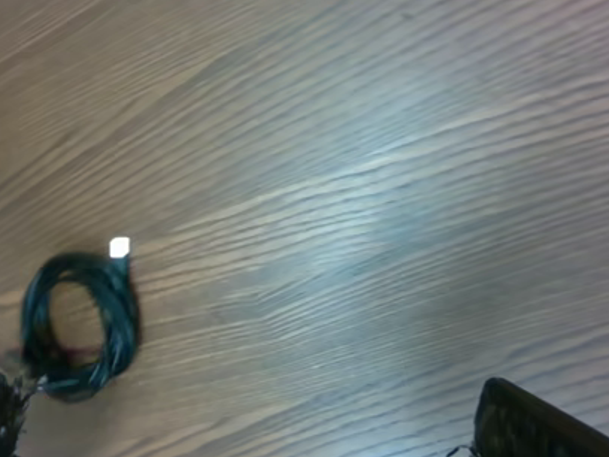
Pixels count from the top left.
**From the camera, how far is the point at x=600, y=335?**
Around 345mm

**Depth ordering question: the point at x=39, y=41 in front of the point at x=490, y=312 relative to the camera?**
No

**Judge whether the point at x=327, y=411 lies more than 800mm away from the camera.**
No

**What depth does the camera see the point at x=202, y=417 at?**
Around 403mm

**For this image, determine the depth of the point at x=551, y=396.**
Around 352mm

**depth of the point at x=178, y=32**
Around 399mm

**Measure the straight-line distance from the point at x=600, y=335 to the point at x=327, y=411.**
Around 197mm

